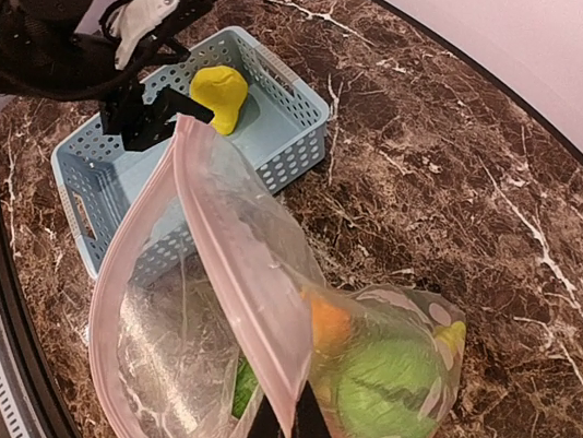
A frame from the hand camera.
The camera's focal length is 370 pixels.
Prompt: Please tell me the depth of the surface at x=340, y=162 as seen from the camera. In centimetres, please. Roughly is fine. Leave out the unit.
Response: 43

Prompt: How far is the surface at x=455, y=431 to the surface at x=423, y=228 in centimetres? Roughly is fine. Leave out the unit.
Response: 22

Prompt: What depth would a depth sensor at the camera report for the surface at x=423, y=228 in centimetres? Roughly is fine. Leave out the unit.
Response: 39

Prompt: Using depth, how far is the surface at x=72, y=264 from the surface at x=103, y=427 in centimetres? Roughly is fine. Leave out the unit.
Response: 21

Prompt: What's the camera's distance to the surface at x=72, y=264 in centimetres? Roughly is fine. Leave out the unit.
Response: 43

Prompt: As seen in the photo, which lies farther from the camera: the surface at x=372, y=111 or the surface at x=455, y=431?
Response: surface at x=372, y=111

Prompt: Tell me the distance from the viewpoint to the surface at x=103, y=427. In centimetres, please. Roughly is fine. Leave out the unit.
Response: 35

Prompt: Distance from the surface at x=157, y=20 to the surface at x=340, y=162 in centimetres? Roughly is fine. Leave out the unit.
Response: 26

